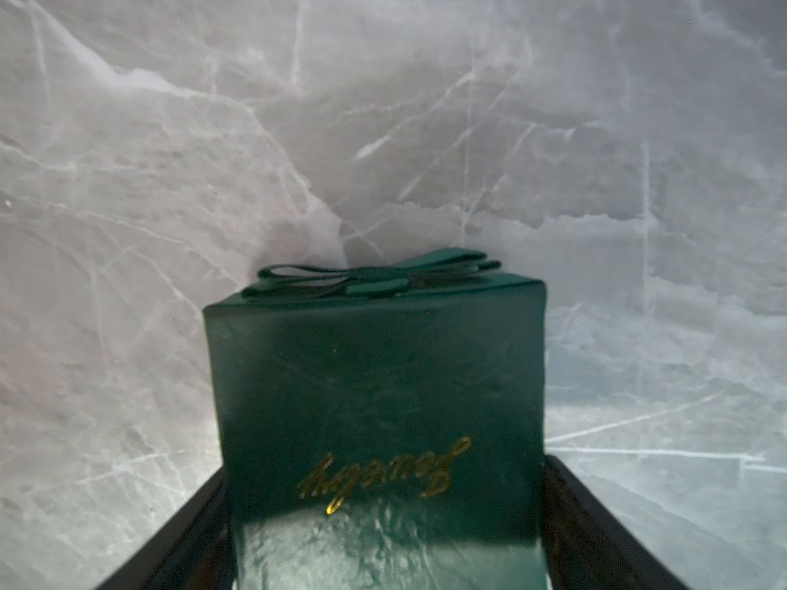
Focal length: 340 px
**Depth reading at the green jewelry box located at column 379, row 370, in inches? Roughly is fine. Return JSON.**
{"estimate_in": 3}

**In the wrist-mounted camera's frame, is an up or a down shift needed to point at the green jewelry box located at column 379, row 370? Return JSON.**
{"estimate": "up"}

